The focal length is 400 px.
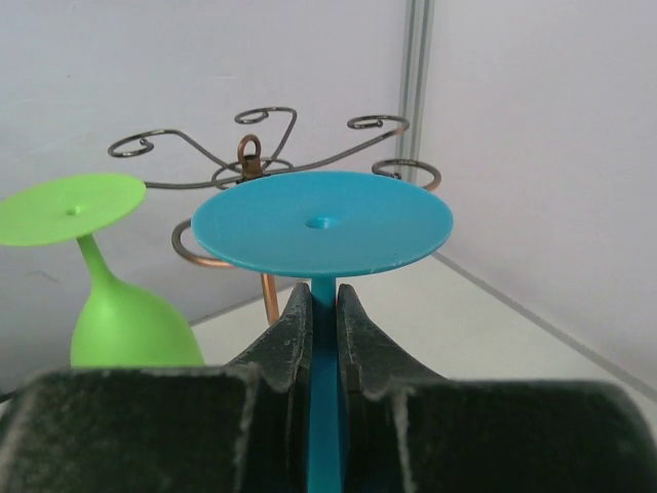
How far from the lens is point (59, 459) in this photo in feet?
0.098

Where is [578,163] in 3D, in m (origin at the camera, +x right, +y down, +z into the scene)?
(0.319, -0.107, 0.513)

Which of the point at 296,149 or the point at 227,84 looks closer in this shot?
the point at 227,84

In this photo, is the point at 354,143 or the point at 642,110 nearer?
the point at 642,110

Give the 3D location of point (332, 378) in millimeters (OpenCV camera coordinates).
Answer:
(0, 39, 119)

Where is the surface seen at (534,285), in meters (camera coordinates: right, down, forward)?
(0.319, 0.061, 0.627)

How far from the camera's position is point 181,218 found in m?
0.595

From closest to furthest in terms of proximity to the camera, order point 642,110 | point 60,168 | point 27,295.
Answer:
point 642,110 < point 60,168 < point 27,295

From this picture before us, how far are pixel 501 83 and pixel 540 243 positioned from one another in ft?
0.791

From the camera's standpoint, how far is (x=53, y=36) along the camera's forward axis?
1.385ft

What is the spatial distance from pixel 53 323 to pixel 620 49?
0.790m

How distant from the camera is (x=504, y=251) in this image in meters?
0.658

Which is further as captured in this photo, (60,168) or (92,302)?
(60,168)

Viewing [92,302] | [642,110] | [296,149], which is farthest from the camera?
[296,149]

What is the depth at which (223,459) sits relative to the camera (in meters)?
0.032

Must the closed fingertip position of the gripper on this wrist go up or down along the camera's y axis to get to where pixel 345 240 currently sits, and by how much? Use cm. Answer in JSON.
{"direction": "up", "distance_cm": 1.8}

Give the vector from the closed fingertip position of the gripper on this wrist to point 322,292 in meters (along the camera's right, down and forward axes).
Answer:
(-0.001, -0.003, -0.025)

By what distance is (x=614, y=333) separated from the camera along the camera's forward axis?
0.541 m

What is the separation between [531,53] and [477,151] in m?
0.159

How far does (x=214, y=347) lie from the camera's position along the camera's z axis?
0.568 m

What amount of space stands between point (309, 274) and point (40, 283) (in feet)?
1.882

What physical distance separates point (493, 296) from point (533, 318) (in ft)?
0.253

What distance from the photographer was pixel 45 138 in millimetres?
459

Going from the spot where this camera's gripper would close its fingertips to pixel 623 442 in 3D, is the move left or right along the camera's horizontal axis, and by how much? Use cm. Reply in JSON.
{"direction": "right", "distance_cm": 2.5}

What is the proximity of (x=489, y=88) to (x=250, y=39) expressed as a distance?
349 mm

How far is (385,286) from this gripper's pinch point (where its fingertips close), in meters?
0.545

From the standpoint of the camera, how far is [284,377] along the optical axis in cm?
7.0
